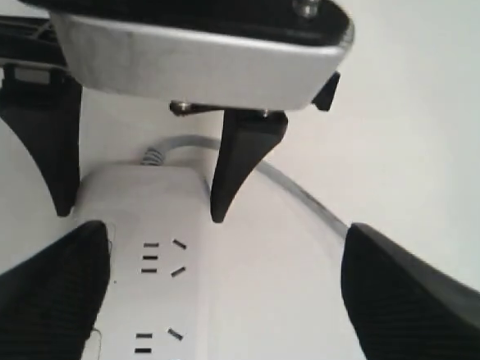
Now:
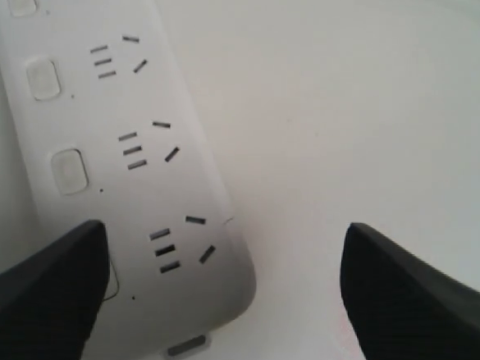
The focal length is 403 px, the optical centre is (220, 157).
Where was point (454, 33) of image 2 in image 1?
out of view
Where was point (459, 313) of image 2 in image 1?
on the gripper
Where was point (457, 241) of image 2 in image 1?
out of view
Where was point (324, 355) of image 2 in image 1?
out of view
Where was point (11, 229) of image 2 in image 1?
out of view
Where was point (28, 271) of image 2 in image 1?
on the gripper
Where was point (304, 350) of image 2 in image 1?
out of view
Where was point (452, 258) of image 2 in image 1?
out of view
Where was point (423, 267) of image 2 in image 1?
on the gripper
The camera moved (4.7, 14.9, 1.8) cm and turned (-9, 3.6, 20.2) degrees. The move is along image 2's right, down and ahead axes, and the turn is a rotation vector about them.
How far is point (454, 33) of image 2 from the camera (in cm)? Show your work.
In image 1: out of view, so can't triangulate
Depth by eye ≈ 21.3 cm
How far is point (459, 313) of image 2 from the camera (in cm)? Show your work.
In image 1: it moves with the camera, so can't triangulate
Depth by eye ≈ 7.0 cm
